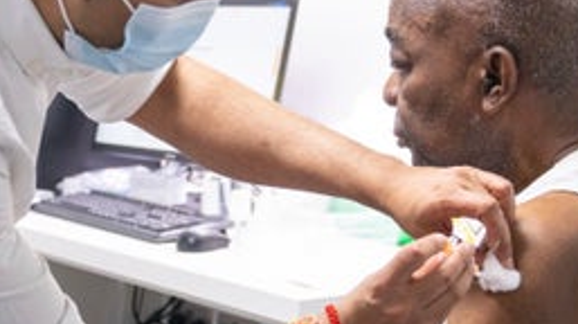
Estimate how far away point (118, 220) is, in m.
2.706
